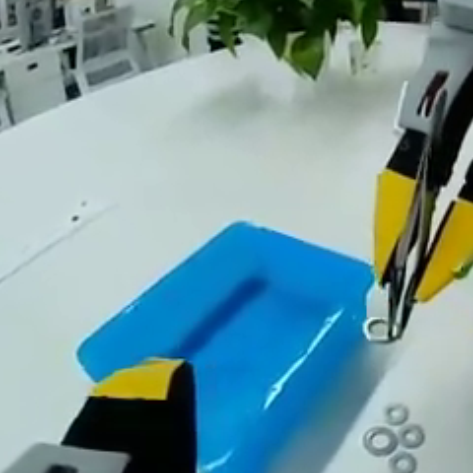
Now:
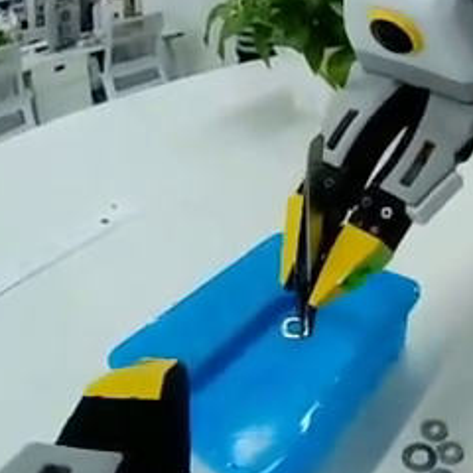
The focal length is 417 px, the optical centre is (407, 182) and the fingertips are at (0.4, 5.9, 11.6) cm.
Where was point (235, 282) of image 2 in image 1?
[198, 272]
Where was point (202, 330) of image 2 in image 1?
[167, 320]
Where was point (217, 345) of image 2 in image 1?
[184, 335]
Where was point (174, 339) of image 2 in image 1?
[142, 331]
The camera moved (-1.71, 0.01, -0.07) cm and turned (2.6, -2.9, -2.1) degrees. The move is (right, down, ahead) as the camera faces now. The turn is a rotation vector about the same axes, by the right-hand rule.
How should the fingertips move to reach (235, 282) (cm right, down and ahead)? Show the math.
Match in image 1: (198, 272)
Lens distortion: too large to triangulate
Estimated depth ≈ 26.4 cm
Right of the camera ≈ -11.8 cm
Down from the camera ≈ 6.9 cm
Offset = (right, down, depth) - fingertips = (-11.8, 6.9, 26.4) - (0.4, 5.9, 11.6) = (-12.2, 1.0, 14.8) cm
Between the fingers? no
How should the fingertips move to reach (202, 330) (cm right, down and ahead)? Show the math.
Match in image 1: (167, 320)
Lens distortion: too large to triangulate
Estimated depth ≈ 23.8 cm
Right of the camera ≈ -13.5 cm
Down from the camera ≈ 9.7 cm
Offset = (right, down, depth) - fingertips = (-13.5, 9.7, 23.8) - (0.4, 5.9, 11.6) = (-13.9, 3.8, 12.2) cm
Between the fingers? no
